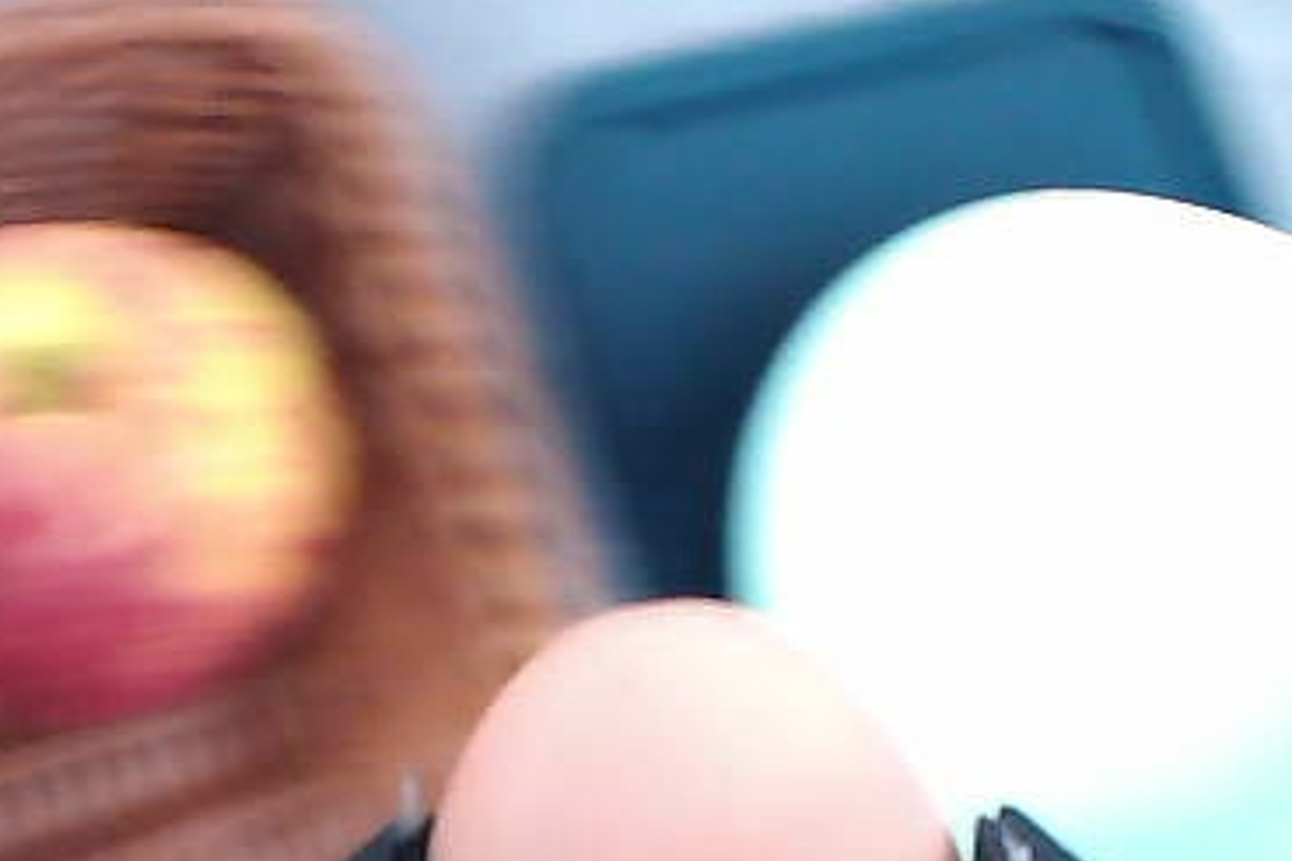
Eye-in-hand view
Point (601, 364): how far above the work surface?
0.0 centimeters
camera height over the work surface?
30.1 centimeters
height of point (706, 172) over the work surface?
0.0 centimeters
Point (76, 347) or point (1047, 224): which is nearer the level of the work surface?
point (1047, 224)
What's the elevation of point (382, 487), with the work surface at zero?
4.7 centimeters
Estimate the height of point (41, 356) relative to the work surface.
7.8 centimeters
